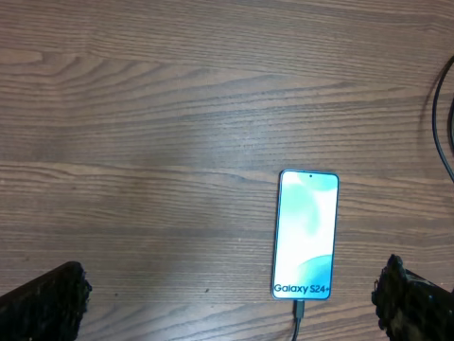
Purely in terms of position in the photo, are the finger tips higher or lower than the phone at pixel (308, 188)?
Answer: lower
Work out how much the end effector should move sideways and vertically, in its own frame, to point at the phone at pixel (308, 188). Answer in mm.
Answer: right 88 mm and down 114 mm
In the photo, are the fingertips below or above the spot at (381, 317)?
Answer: above
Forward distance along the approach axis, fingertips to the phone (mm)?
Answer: ~259 mm
